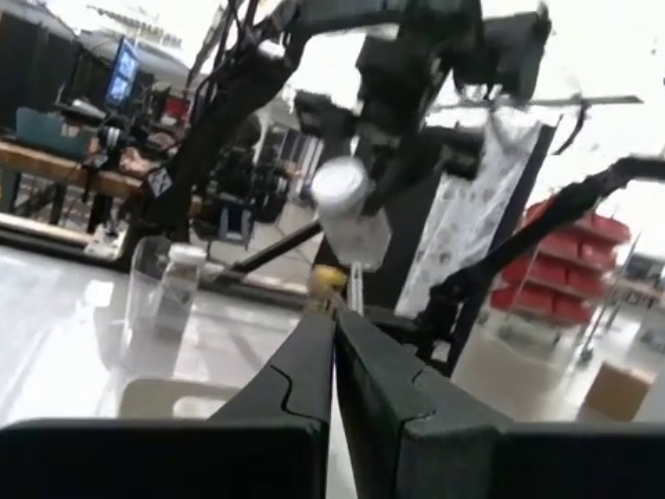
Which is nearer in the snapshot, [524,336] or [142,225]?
[142,225]

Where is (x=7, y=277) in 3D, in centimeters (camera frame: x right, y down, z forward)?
(-41.6, 3.6, 53.8)

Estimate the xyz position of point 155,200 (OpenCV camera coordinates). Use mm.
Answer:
(-272, -76, 671)

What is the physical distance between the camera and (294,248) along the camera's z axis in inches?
30.88

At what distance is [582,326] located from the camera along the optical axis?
179.88 inches

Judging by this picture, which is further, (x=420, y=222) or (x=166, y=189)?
(x=420, y=222)

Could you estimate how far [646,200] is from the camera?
423.6cm

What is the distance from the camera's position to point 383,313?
36.30 inches

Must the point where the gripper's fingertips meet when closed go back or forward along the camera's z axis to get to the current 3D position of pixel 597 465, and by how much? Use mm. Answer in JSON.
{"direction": "back", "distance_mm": 73}

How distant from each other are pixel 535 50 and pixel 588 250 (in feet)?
14.021

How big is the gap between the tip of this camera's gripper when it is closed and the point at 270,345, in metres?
0.529

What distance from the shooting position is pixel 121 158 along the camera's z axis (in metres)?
1.671

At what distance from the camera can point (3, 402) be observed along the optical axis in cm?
33.6

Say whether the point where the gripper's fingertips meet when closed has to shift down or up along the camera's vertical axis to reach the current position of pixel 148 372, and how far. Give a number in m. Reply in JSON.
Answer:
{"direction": "down", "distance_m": 0.108}

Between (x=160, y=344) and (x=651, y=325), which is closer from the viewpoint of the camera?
(x=160, y=344)

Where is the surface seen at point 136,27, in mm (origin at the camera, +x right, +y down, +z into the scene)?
(-2026, -2300, 4473)

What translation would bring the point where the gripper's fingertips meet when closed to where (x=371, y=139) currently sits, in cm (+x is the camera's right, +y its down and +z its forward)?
(3.4, -12.0, 30.3)

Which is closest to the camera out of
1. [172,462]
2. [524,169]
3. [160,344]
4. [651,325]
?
[172,462]

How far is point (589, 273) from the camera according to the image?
4.232m

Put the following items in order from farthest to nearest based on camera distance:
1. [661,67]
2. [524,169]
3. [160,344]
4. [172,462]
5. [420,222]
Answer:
[661,67], [420,222], [524,169], [160,344], [172,462]

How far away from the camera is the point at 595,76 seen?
12.545 ft

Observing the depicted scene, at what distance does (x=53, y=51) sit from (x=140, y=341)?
5.259 metres

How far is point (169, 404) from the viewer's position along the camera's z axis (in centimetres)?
30.2

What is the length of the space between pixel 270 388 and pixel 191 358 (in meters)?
0.480

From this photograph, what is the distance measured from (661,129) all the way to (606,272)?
125.9 centimetres

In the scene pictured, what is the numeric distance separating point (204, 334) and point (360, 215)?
0.311 m
